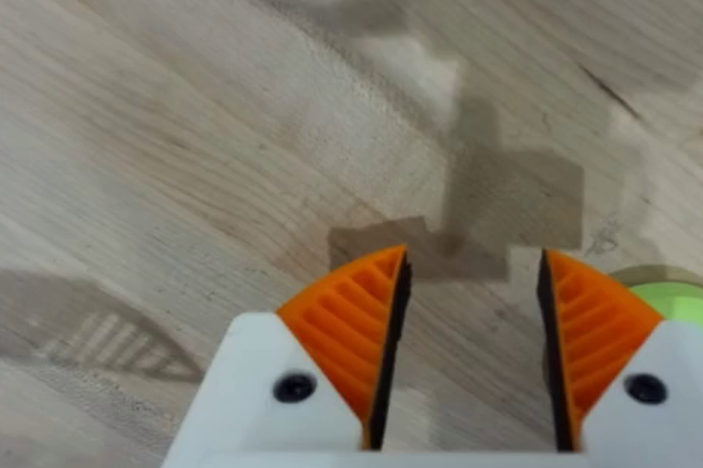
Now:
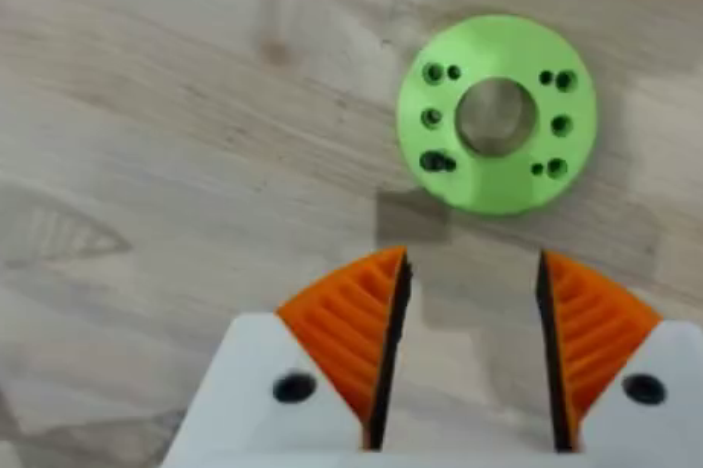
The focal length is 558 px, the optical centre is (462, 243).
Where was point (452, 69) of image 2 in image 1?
hidden
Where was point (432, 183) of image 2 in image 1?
hidden
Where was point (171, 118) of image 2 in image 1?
[308, 269]
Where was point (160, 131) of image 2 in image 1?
[290, 279]
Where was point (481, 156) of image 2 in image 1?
hidden
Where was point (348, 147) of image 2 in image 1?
[488, 351]
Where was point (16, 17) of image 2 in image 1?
[170, 116]
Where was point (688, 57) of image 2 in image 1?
out of view
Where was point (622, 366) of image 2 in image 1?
on the gripper
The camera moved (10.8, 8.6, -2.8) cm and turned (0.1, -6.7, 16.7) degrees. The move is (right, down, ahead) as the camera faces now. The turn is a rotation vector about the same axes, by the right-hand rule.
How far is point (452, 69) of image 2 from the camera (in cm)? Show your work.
Match in image 1: hidden, so can't triangulate
Depth by eye ≈ 24.6 cm
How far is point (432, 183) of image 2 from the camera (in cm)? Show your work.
Match in image 1: hidden, so can't triangulate
Depth by eye ≈ 25.8 cm
